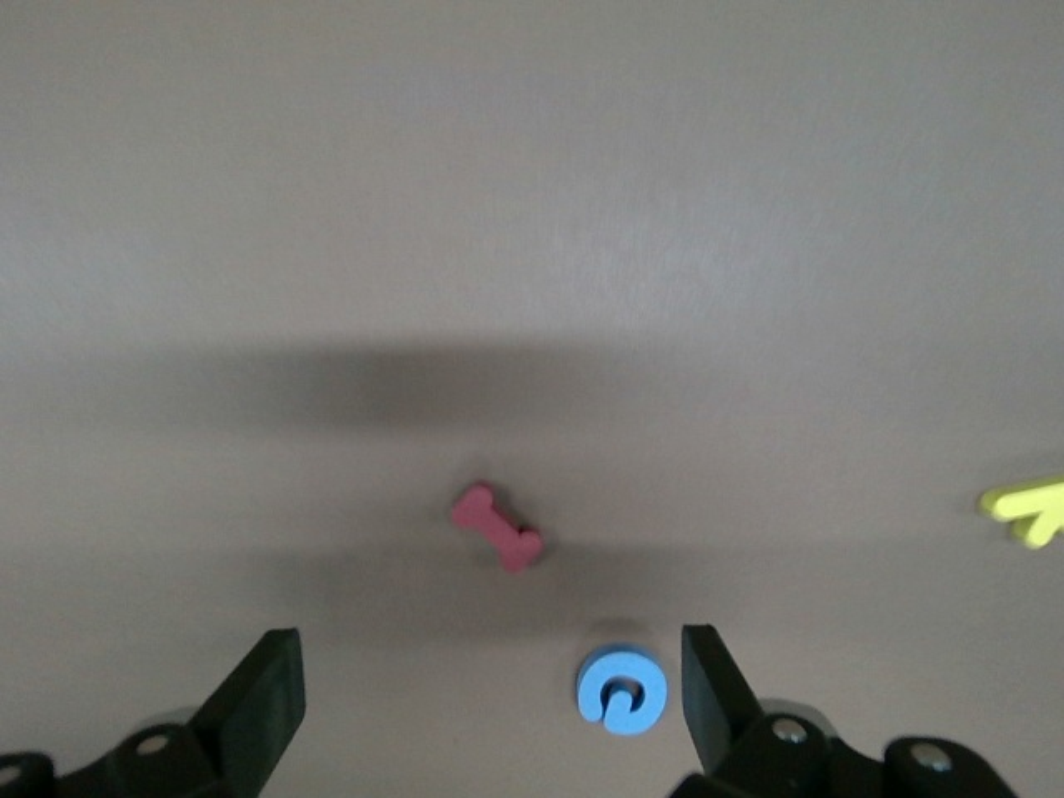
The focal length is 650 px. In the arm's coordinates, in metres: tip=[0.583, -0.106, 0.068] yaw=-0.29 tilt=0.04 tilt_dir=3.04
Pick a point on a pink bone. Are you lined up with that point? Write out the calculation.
Pink bone: pixel (497, 529)
Where the gripper would land: (510, 549)
Gap right in the picture ≈ -0.004 m
Gap up in the picture ≈ 0.008 m
Picture right, in the arm's axes = (cos(yaw), sin(yaw)) = (cos(-0.29), sin(-0.29)) = (0.958, -0.286)
Picture up, in the arm's axes = (-sin(yaw), cos(yaw)) = (0.286, 0.958)
Move = gap right × picture right + gap up × picture up = -0.004 × (0.958, -0.286) + 0.008 × (0.286, 0.958) = (-0.002, 0.009) m
New position = tip + move = (0.583, -0.106) + (-0.002, 0.009) = (0.581, -0.097) m
Length of the move = √((-0.002)² + 0.009²) = 0.009 m
Lined up (within 0.02 m)? 0.009 < 0.02, so yes
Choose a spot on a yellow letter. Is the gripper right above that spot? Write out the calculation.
Yellow letter: pixel (1031, 507)
Where the gripper would land: (510, 549)
Gap right in the picture ≈ 0.181 m
Gap up in the picture ≈ 0.014 m
Picture right, in the arm's axes = (cos(yaw), sin(yaw)) = (cos(-0.29), sin(-0.29)) = (0.958, -0.286)
Picture up, in the arm's axes = (-sin(yaw), cos(yaw)) = (0.286, 0.958)
Move = gap right × picture right + gap up × picture up = 0.181 × (0.958, -0.286) + 0.014 × (0.286, 0.958) = (0.177, -0.038) m
New position = tip + move = (0.583, -0.106) + (0.177, -0.038) = (0.760, -0.144) m
Length of the move = √(0.177² + (-0.038)²) = 0.181 m
Lined up (within 0.02 m)? 0.181 ≥ 0.02, so no
